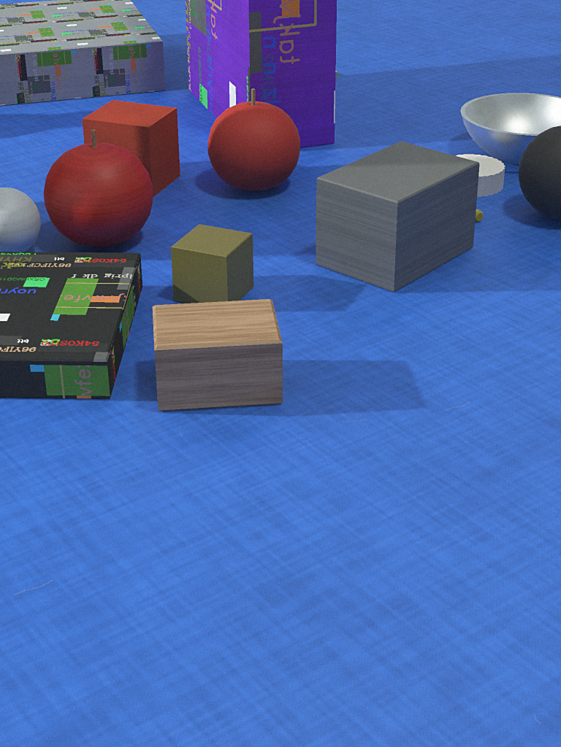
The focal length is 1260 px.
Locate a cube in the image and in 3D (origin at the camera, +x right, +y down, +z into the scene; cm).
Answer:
(212, 265), at (-3.6, -5.6, 66.0)

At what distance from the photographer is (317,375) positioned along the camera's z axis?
61.1 cm

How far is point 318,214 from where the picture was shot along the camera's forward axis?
70.3 cm

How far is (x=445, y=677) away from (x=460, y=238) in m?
0.347

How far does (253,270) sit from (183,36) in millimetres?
523

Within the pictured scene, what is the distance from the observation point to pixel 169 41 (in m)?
1.129

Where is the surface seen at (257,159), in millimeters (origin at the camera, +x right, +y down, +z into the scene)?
(-14, -134, 785)

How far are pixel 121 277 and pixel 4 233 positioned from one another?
0.304ft

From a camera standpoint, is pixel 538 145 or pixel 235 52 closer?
pixel 538 145

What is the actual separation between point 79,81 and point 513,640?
0.667 metres

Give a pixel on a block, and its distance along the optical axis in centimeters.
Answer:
(218, 354), 57.0 centimeters

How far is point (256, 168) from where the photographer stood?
2.586 feet

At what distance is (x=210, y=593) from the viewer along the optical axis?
47.1 cm

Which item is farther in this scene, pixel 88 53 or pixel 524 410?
pixel 88 53

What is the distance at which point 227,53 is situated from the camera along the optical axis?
34.97 inches

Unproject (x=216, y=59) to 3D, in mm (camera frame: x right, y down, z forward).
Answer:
(-46, -229, 916)

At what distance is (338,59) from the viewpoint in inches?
42.47

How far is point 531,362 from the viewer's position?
2.039 ft

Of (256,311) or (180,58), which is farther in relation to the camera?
(180,58)
